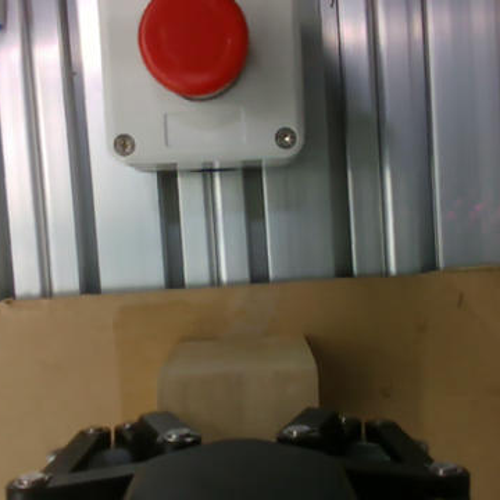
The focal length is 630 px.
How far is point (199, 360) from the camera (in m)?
0.218
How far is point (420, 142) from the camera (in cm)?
28.8
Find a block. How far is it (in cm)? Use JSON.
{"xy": [238, 382], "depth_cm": 20.0}
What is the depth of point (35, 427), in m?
0.291
